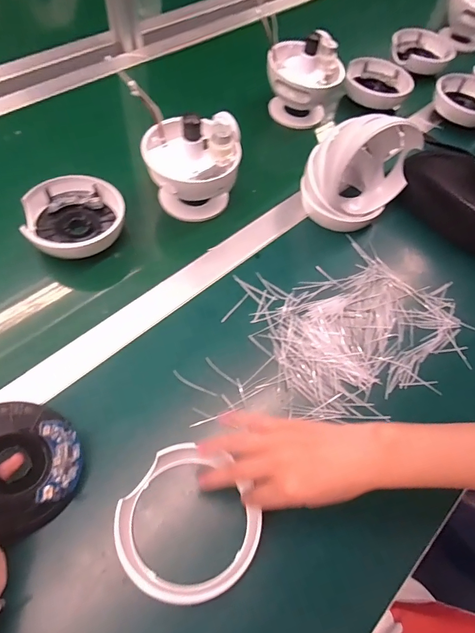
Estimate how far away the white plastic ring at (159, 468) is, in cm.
31.9
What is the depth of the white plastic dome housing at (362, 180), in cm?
48.2
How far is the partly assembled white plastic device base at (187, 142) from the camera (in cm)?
48.8
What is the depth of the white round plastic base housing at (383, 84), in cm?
66.7
